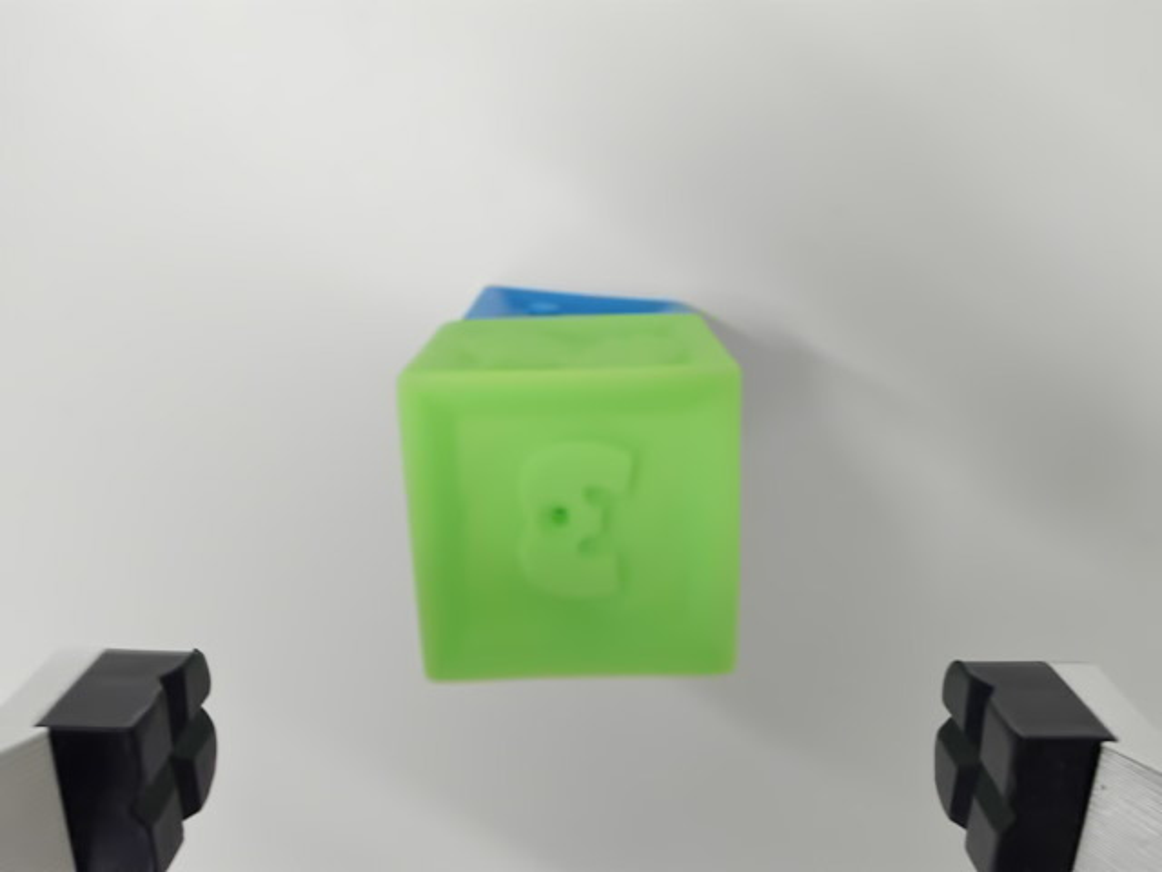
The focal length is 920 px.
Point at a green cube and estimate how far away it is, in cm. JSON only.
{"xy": [571, 444], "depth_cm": 14.7}
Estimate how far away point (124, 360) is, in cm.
24.6
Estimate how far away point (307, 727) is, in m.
0.278
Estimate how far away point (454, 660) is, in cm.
15.6
